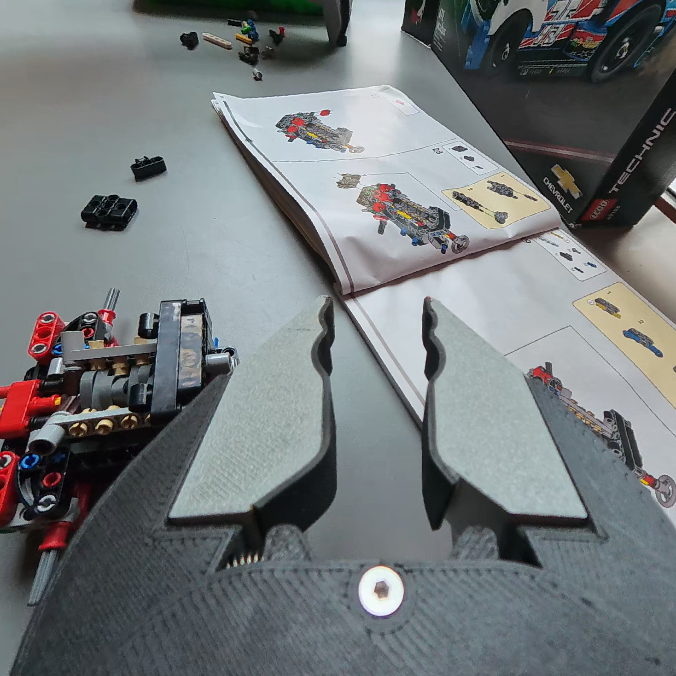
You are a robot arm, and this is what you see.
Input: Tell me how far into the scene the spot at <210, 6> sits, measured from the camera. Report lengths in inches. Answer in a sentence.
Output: The camera sees the spot at <210, 6> at a depth of 20.1 inches.
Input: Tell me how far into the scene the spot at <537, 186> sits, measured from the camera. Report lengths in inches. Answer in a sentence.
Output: The camera sees the spot at <537, 186> at a depth of 12.3 inches.
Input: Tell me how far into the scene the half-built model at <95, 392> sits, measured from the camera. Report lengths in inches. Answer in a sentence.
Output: The camera sees the half-built model at <95, 392> at a depth of 6.2 inches.
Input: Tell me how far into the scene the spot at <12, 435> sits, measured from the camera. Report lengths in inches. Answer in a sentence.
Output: The camera sees the spot at <12, 435> at a depth of 6.0 inches.
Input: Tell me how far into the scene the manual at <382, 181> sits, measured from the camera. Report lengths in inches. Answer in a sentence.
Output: The camera sees the manual at <382, 181> at a depth of 11.1 inches.
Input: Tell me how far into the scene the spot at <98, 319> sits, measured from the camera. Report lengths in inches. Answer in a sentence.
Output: The camera sees the spot at <98, 319> at a depth of 7.2 inches.
